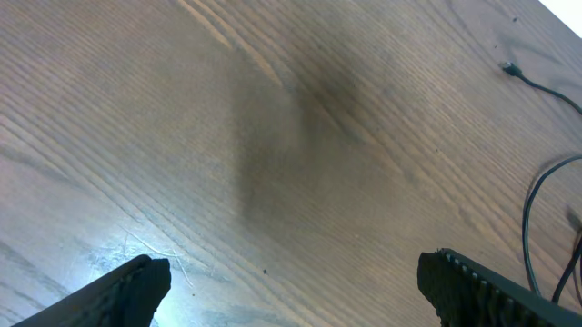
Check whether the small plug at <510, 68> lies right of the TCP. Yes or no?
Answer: Yes
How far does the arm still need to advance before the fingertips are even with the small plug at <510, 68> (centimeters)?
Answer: ~32.6 centimeters
